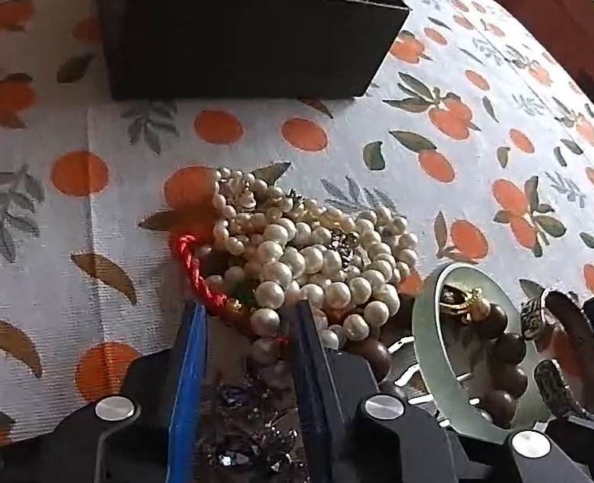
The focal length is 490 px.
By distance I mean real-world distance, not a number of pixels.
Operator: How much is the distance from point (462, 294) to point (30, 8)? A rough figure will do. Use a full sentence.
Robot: Measured point to point, point (462, 294) and point (30, 8) are 239 mm apart.
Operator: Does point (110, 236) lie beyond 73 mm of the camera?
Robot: yes
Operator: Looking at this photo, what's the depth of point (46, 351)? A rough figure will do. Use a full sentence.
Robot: Point (46, 351) lies at roughly 122 mm from the camera.
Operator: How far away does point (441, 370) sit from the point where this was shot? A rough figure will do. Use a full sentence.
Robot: From the viewpoint of this photo, point (441, 370) is 139 mm away.
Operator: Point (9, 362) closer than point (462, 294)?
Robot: yes
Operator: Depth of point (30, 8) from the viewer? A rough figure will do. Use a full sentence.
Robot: In camera coordinates, point (30, 8) has a depth of 197 mm.
